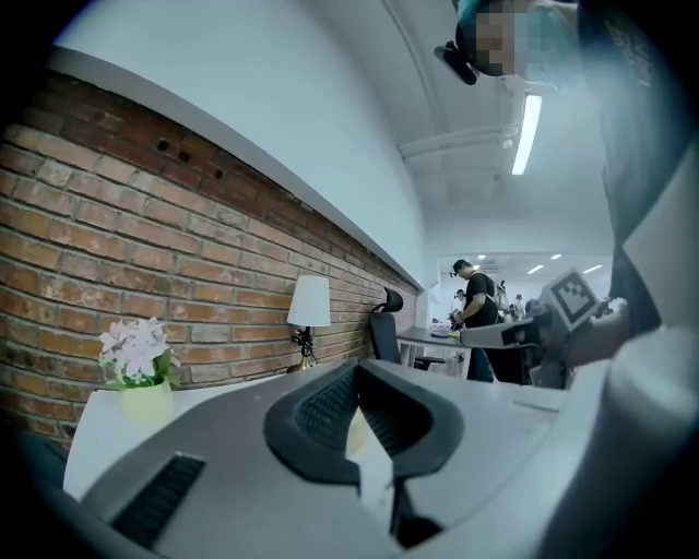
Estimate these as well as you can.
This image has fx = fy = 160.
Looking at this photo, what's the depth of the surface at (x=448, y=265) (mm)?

Looks like 3402 millimeters.

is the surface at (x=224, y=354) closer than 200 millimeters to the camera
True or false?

False

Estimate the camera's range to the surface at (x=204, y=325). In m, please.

The depth is 0.367 meters.

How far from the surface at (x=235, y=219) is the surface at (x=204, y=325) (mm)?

They're about 335 millimeters apart.

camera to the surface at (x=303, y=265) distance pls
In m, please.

Roughly 0.700 meters from the viewpoint.

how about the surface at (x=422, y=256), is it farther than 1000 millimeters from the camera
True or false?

True

